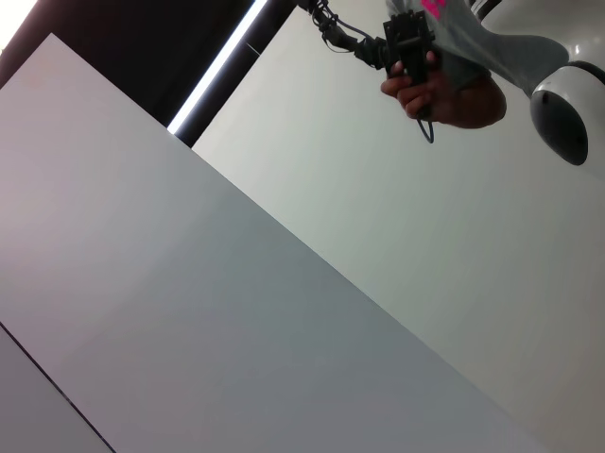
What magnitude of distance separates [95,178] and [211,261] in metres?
0.259

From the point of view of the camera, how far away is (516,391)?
5.053 feet

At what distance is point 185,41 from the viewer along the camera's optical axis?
2574 millimetres

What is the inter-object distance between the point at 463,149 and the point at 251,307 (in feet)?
3.773

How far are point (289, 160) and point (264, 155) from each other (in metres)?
0.096

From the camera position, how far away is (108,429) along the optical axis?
82.7 centimetres

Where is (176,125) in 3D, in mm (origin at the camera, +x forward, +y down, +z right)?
(2497, -448, -518)

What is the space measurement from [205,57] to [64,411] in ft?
6.493

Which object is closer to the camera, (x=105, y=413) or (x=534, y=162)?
(x=105, y=413)

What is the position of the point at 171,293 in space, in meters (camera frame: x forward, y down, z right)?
(0.861, 0.097, -0.186)

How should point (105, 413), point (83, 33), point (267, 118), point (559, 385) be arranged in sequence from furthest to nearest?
point (83, 33), point (267, 118), point (559, 385), point (105, 413)

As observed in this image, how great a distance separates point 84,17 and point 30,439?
7.526 ft

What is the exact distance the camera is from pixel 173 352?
0.835 metres

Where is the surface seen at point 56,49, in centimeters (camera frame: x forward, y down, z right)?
(105.4, -32.7, -43.5)

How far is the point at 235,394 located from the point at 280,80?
142.8cm

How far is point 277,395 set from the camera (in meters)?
0.783

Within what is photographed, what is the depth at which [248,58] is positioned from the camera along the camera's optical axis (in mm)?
2465

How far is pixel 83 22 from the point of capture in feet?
8.544

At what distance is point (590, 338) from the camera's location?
1515 mm

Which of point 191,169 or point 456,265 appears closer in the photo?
point 191,169

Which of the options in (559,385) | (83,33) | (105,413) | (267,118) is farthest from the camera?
(83,33)

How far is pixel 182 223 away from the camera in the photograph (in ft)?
2.915
